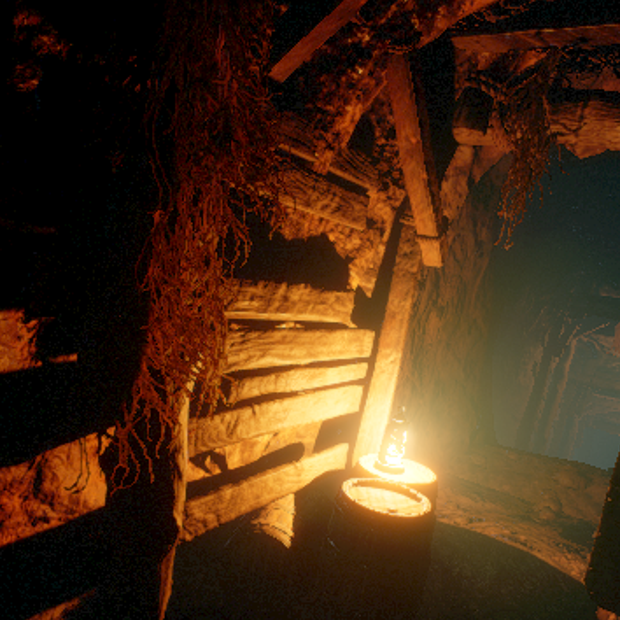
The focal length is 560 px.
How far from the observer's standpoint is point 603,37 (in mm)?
3713

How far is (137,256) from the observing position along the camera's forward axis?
2187 millimetres

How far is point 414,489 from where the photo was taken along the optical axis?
3.96 meters

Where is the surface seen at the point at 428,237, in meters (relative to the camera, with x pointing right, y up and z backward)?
(0.91, 0.55, -4.49)

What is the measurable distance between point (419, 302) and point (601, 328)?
32.0 ft

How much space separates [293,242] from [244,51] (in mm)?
1727

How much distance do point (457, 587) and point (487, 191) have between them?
4774 millimetres

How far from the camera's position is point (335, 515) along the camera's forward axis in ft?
11.8

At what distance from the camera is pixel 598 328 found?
14.0 meters

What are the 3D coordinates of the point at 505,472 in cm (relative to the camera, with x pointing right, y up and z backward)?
(262, -220, -751)

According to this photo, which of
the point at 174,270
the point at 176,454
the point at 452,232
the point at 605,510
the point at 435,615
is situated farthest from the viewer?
the point at 452,232

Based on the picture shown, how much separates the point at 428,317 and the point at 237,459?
11.7 feet

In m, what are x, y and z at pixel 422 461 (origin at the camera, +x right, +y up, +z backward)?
(1.53, -2.08, -7.56)

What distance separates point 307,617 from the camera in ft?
12.7

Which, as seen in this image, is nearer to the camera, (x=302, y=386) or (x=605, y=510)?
(x=605, y=510)

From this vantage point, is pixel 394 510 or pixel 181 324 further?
pixel 394 510

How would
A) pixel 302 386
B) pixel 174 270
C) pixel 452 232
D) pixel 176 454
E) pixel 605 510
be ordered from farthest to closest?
pixel 452 232, pixel 302 386, pixel 605 510, pixel 176 454, pixel 174 270

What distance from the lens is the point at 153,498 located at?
239cm

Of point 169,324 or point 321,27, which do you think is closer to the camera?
point 169,324

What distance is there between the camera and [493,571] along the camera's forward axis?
193 inches

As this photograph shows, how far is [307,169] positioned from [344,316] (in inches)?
47.9

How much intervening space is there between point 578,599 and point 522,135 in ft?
12.7

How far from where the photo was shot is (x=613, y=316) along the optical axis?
11.9 m
